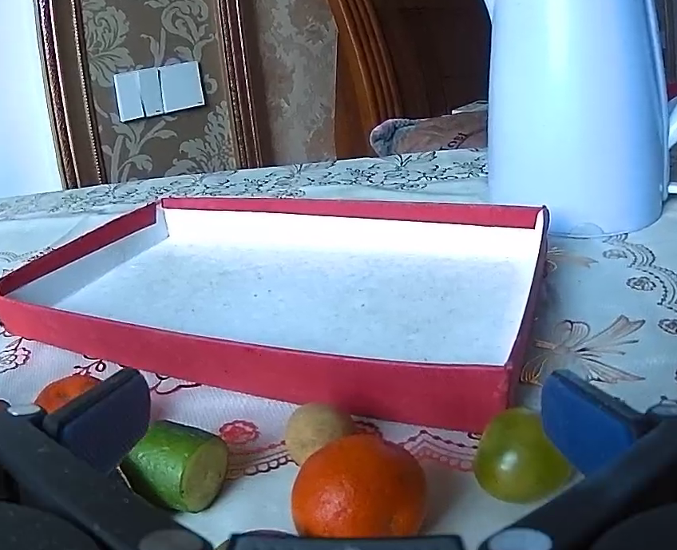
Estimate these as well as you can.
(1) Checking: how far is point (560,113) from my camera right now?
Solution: 402 millimeters.
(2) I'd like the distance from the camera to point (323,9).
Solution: 1293 millimeters.
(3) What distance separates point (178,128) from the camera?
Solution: 1099 millimeters.
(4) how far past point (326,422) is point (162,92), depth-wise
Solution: 835 millimeters.
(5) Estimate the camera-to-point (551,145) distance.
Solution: 414 millimeters.
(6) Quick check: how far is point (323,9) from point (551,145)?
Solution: 1041 millimeters.
